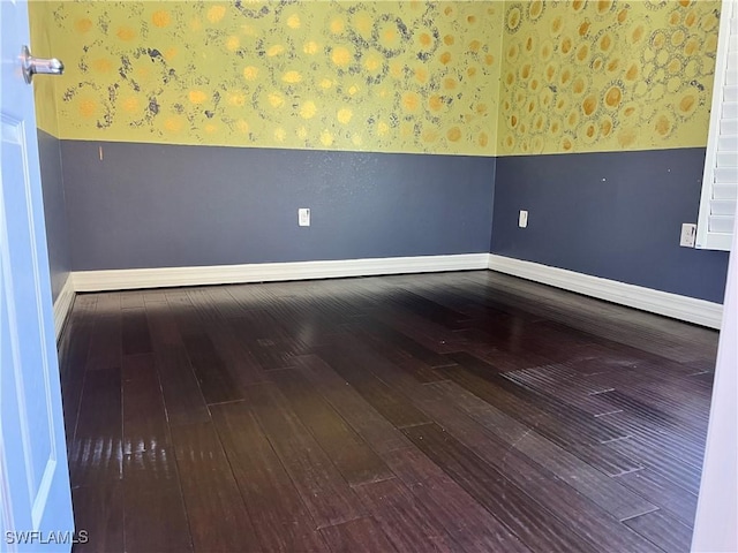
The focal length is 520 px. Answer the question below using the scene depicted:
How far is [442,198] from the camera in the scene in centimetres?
384

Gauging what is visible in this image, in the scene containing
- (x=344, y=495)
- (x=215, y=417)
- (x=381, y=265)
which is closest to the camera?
(x=344, y=495)

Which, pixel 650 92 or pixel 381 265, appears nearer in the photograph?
pixel 650 92

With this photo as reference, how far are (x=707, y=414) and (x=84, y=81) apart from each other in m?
3.26

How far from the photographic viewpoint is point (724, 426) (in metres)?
0.61

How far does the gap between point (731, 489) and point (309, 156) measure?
3.09 m

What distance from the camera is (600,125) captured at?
10.0ft

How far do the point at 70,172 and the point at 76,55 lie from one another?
0.63 metres

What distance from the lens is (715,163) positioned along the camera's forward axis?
228cm

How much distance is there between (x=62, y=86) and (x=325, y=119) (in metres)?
1.50

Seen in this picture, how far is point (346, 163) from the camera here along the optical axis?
350cm

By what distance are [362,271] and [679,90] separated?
212 cm

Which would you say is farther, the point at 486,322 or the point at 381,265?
the point at 381,265

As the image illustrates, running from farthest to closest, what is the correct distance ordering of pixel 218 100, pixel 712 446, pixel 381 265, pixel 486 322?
pixel 381 265 → pixel 218 100 → pixel 486 322 → pixel 712 446

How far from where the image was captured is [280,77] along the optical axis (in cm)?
323

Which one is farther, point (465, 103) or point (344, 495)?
point (465, 103)

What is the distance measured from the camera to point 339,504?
1139 mm

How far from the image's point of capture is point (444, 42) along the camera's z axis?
3631mm

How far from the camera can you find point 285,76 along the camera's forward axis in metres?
3.24

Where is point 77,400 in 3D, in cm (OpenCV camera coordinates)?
(-91, 39, 163)

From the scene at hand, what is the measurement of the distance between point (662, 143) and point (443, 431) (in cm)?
214

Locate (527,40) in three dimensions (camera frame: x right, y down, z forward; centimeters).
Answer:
(109, -162, 355)

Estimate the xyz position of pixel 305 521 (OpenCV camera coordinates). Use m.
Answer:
(-0.13, 0.51, 1.08)
